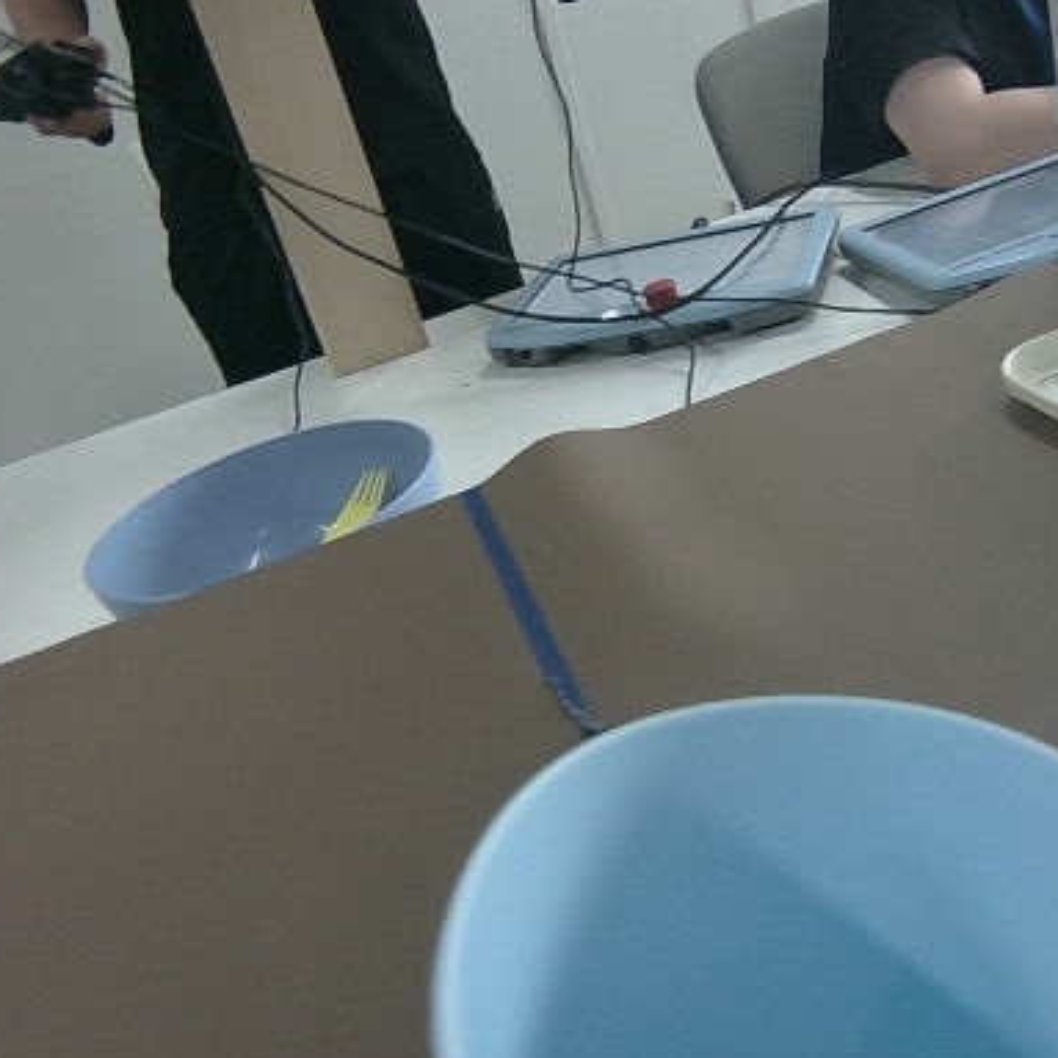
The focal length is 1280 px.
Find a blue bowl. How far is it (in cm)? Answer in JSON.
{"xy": [261, 504], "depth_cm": 78.5}
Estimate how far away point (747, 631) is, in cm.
47.9
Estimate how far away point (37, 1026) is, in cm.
38.1
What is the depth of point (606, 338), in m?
1.049
